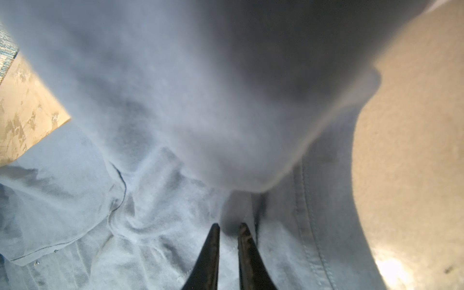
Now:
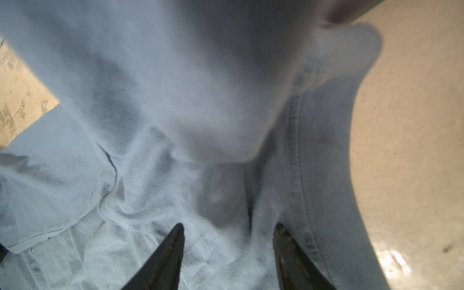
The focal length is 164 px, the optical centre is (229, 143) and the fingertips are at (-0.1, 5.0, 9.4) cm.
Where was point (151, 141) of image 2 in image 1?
[163, 160]
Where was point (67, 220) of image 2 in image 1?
[74, 233]
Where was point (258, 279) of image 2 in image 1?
out of view
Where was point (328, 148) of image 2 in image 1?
[331, 167]
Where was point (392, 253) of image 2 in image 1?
[396, 273]
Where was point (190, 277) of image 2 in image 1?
out of view
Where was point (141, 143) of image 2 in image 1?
[152, 162]
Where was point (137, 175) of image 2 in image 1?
[148, 192]
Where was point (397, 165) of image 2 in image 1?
[398, 187]
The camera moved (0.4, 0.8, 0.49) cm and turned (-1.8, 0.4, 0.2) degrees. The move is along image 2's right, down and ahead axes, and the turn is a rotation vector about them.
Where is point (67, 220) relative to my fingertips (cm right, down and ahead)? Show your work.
In image 1: (74, 233)
Lens distortion: small
Without the rotation = (74, 233) rotated by (1.8, -0.4, -0.2) degrees = (75, 228)
Shift in x = 75 - 67 = 8 px, too small to triangulate
Depth ≈ 19.6 cm
Right of the camera ≈ -19.6 cm
Down from the camera ≈ 8.6 cm
Offset = (right, down, depth) - fingertips = (-19.6, 8.6, 19.6) - (-0.1, 5.0, 9.4) = (-19.5, 3.6, 10.2) cm
Between the fingers? no
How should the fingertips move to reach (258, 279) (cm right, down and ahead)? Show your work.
In image 1: out of view, so can't triangulate
Depth ≈ 10.9 cm
Right of the camera ≈ 2.0 cm
Down from the camera ≈ 8.5 cm
Offset = (right, down, depth) - fingertips = (2.0, 8.5, 10.9) - (-0.1, 5.0, 9.4) = (2.1, 3.5, 1.5) cm
Between the fingers? no
